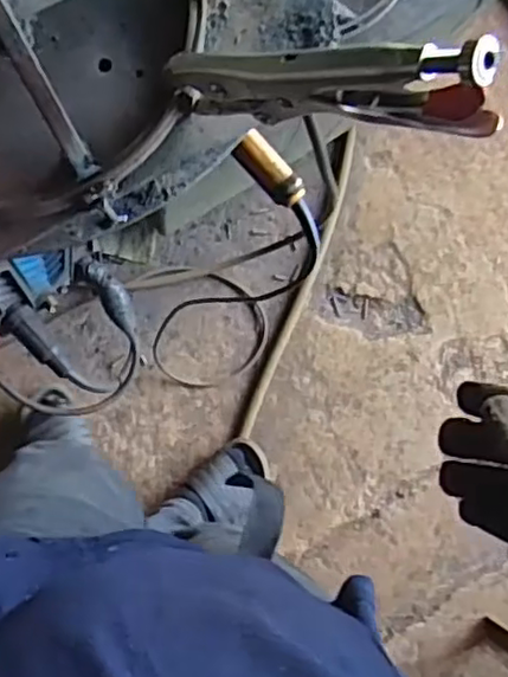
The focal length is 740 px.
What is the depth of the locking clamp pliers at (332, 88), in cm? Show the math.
Edge pixels: (168, 82), (500, 60)
Actual size parallel to the image plane ≈ 14.7 cm
Size in the image = sqrt((500 - 168)^2 + (82 - 60)^2) = 333 px
Distance from the camera = focal length * actual size / size in the image = 740 * 14.7 / 333 = 32.7 cm
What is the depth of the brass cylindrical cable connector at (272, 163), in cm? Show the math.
Edge pixels: (241, 139), (298, 202)
Actual size parallel to the image plane ≈ 8.2 cm
Size in the image = sqrt((298 - 241)^2 + (202 - 139)^2) = 85 px
Distance from the camera = focal length * actual size / size in the image = 740 * 8.2 / 85 = 71.4 cm
